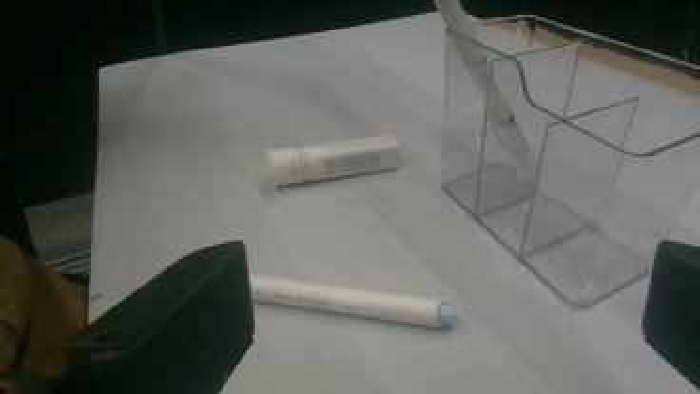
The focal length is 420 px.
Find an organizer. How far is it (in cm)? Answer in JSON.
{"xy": [611, 113], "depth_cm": 19.0}
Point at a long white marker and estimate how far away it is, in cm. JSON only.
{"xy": [398, 309], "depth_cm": 19.0}
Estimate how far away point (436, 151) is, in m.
0.319
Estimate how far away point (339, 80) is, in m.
0.436
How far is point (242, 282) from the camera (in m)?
0.077
